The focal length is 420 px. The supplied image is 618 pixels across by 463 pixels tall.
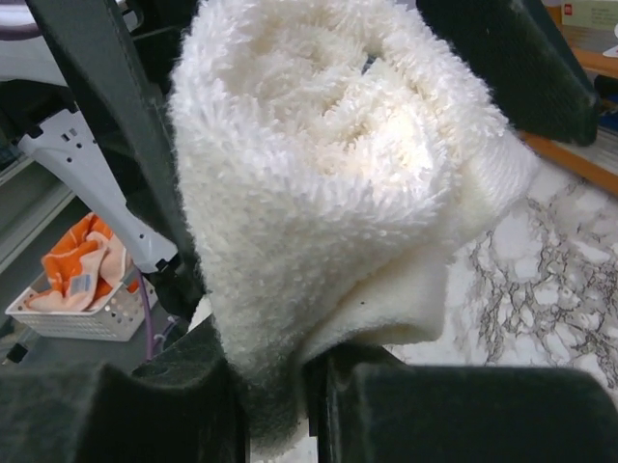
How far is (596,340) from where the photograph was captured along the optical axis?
0.366 metres

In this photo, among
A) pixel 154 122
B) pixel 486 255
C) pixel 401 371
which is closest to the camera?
pixel 401 371

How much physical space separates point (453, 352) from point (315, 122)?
1.299ft

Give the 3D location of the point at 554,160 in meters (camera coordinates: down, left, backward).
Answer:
(-0.093, -0.323, -0.550)

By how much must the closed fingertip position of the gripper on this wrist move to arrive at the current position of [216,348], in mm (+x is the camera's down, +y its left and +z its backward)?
(4, 10, 66)

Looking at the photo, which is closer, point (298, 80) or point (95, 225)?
point (298, 80)

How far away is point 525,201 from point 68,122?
54.0 centimetres

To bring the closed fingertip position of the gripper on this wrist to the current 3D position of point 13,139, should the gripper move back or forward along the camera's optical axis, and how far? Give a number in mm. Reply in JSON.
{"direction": "forward", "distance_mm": 252}

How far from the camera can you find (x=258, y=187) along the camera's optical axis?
6.3 centimetres

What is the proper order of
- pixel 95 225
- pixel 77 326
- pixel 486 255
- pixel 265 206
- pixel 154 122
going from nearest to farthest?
1. pixel 265 206
2. pixel 154 122
3. pixel 486 255
4. pixel 77 326
5. pixel 95 225

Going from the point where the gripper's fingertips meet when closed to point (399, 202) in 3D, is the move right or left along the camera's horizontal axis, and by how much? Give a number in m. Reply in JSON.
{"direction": "right", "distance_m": 0.024}

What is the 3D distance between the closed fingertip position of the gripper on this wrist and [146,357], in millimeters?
541

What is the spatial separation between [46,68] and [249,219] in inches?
13.48

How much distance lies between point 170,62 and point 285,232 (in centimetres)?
10.1

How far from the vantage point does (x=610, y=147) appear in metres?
0.525

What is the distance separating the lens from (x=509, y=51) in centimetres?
10.9

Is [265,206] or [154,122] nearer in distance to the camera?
[265,206]

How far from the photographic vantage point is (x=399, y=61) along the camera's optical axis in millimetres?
83

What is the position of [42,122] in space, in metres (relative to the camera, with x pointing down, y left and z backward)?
(-0.108, 0.265, -0.408)

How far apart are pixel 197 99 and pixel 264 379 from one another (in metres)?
0.049

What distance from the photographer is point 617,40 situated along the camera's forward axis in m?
0.423

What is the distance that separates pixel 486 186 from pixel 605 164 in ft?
1.791

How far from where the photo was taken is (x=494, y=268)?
47.2 centimetres

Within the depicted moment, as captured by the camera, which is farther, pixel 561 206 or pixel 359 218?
pixel 561 206

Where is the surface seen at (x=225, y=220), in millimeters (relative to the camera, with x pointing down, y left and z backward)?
(-2, 13, -66)

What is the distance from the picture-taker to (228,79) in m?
0.067

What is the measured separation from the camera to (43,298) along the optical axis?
701mm
